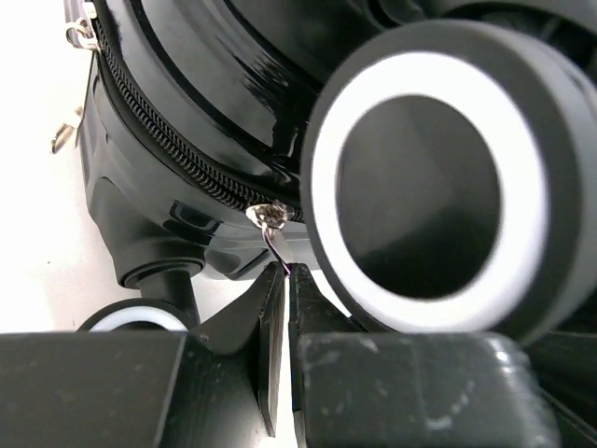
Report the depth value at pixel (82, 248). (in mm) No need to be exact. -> 193 mm.
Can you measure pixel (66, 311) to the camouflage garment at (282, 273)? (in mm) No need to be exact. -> No camouflage garment in this image.
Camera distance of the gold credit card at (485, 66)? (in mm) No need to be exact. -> Not in view.
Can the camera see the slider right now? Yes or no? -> Yes.
